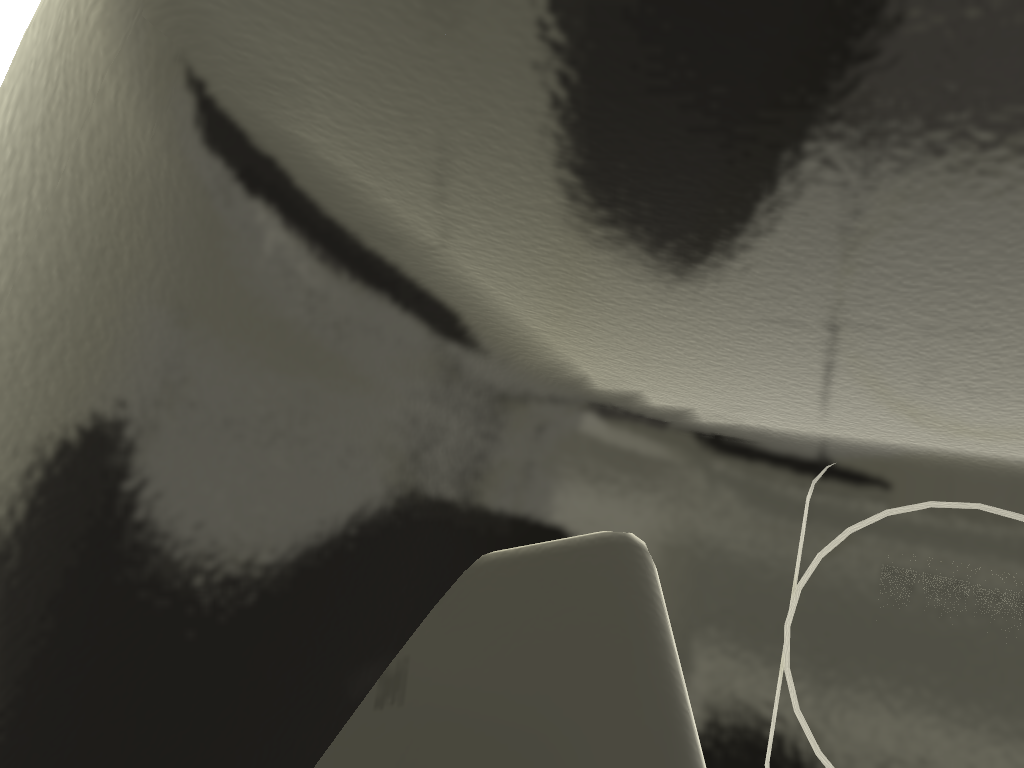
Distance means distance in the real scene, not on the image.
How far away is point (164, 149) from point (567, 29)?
1.7cm

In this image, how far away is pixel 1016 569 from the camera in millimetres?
53

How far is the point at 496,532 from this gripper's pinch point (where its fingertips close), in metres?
0.101

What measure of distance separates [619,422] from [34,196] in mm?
50

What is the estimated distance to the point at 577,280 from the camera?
4.0cm

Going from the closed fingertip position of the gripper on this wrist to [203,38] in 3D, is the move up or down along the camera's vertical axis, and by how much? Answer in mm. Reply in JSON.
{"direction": "up", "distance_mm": 16}

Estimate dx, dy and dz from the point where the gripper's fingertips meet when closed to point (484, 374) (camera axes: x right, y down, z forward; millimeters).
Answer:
(-6, -4, -104)

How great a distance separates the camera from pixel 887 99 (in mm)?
21

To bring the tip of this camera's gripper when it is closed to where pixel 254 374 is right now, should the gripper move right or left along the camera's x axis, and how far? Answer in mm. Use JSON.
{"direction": "left", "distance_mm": 18}

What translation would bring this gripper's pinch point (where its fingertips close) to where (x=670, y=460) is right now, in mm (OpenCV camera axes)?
(10, 4, -94)

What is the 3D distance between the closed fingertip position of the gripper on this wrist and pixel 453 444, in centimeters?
10.5

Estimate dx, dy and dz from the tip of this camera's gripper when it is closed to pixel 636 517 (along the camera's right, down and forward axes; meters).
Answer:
(0.007, 0.008, -0.095)

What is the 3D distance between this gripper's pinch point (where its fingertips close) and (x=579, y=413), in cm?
9.6

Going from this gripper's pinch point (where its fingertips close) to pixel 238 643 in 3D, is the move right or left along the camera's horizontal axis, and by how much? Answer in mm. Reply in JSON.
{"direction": "left", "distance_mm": 19}

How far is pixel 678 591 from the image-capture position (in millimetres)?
62

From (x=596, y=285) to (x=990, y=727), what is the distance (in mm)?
43

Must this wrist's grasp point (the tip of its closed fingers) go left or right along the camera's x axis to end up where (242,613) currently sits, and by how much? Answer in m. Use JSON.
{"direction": "left", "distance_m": 0.019}

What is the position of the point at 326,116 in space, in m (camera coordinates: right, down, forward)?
(-0.008, -0.011, 0.030)
